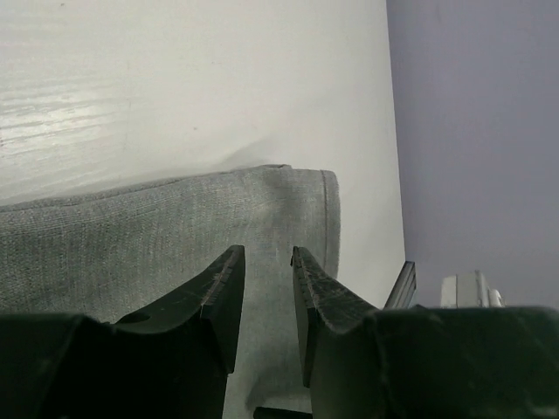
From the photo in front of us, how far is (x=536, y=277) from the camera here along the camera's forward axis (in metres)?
0.639

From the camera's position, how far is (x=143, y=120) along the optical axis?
0.583 ft

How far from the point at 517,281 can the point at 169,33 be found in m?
0.741

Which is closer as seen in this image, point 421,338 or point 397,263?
point 421,338

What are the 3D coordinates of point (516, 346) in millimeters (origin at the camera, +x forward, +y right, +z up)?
(32, 22, -12)

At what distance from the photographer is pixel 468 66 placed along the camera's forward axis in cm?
56.4

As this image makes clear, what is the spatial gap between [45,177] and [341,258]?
0.329 metres

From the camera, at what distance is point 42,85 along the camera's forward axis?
0.137 metres

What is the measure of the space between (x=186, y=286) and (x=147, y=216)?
88 millimetres

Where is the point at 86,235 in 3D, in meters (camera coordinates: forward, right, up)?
(0.147, -0.085, -0.009)

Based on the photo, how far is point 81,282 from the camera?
0.484ft

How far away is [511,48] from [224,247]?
1.883ft

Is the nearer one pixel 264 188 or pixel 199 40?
pixel 199 40

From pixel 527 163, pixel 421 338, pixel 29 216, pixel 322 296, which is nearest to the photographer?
pixel 421 338

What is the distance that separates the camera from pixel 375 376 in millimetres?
36

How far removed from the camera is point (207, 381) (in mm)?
77

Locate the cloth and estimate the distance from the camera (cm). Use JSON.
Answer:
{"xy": [130, 236], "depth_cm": 16.5}

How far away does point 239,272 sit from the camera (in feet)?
0.434
